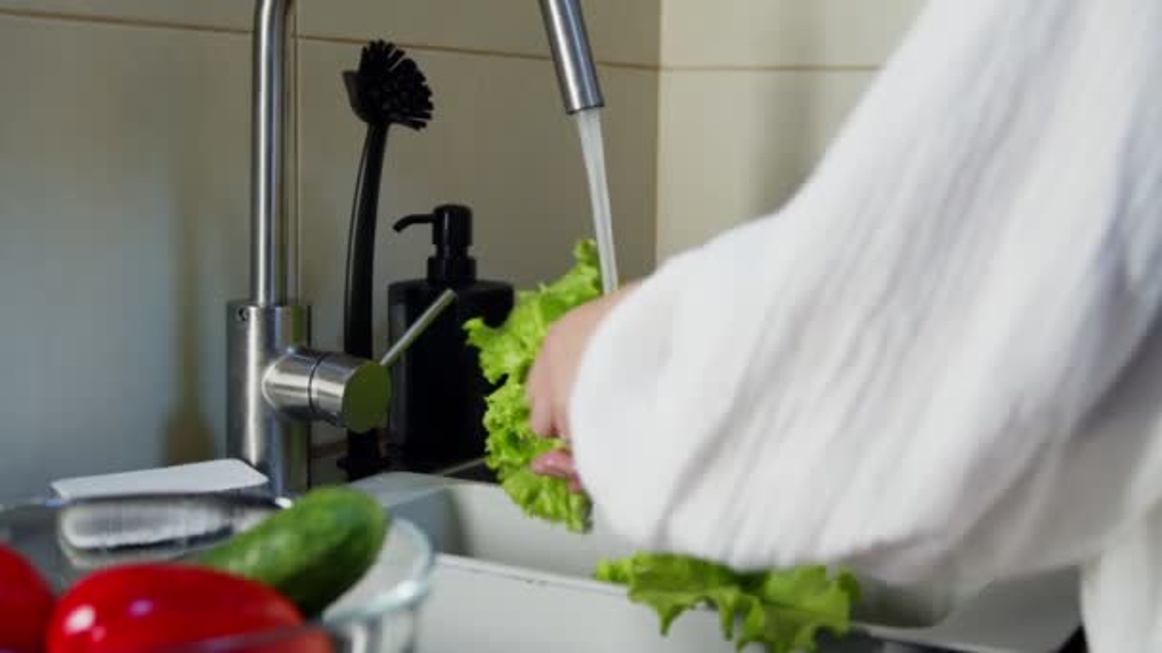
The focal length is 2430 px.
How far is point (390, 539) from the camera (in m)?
1.012
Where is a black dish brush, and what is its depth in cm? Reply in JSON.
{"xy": [379, 109], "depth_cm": 153.4}
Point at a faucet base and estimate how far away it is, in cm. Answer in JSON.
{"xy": [251, 401], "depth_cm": 145.6}
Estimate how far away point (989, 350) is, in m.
1.001
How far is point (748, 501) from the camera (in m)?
1.034
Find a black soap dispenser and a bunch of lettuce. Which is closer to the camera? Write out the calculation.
Black soap dispenser: at (442, 350), depth ≈ 158.7 cm
Bunch of lettuce: at (511, 394), depth ≈ 142.7 cm
Compare the depths: 142.7 < 158.7
Closer: bunch of lettuce
